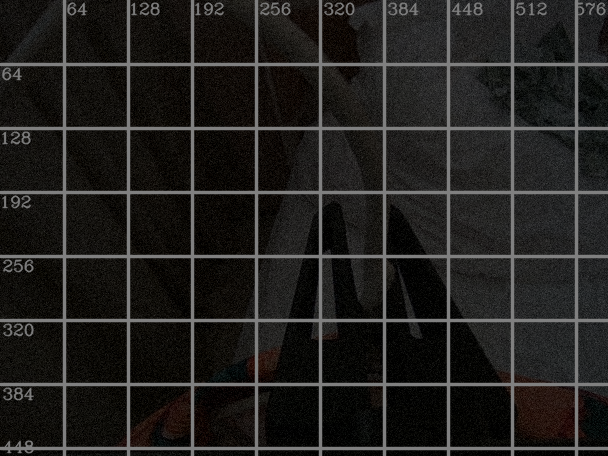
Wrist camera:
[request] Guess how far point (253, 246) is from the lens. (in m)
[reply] 2.24
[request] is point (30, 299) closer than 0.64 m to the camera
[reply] No
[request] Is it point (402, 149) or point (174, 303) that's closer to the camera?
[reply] point (402, 149)
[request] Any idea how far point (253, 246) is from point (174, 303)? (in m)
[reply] 0.65
